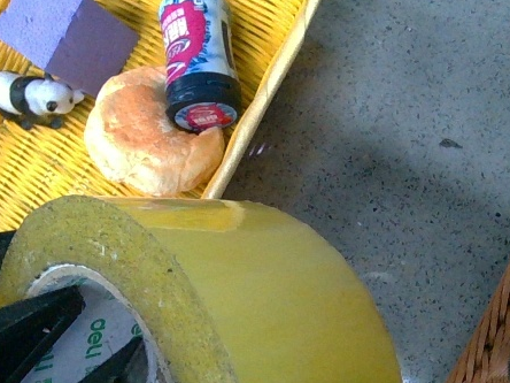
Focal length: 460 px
Operator: Would the purple block seen at (x=53, y=23) sit on the left once the photo is rotated through 180 degrees?
Robot: No
Operator: If the image centre were the origin and the x-axis pointed right, would the purple block seen at (x=53, y=23)'s x value be positive or negative?
Robot: Negative
